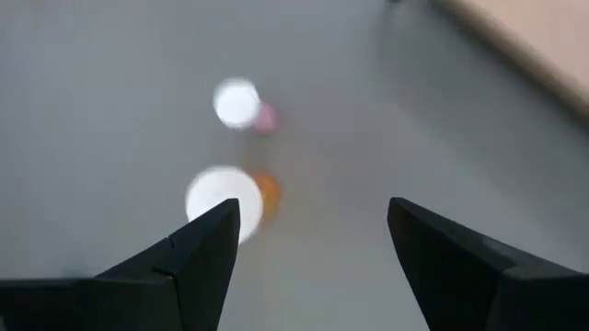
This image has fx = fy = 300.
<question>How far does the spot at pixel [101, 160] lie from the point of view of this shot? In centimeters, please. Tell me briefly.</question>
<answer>The depth of the spot at pixel [101, 160] is 26.0 cm.</answer>
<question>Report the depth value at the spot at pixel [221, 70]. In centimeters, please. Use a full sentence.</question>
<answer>The estimated depth of the spot at pixel [221, 70] from the camera is 24.0 cm.</answer>
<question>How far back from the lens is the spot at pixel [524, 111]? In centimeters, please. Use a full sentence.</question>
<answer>The camera is separated from the spot at pixel [524, 111] by 20.1 cm.</answer>
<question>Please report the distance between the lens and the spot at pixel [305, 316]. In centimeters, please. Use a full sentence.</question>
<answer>Measured from the camera, the spot at pixel [305, 316] is 22.9 cm away.</answer>
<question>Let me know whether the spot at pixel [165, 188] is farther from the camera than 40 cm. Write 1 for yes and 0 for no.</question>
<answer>0</answer>
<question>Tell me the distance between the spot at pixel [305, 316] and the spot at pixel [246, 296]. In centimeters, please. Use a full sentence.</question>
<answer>The distance of the spot at pixel [305, 316] from the spot at pixel [246, 296] is about 4.9 cm.</answer>
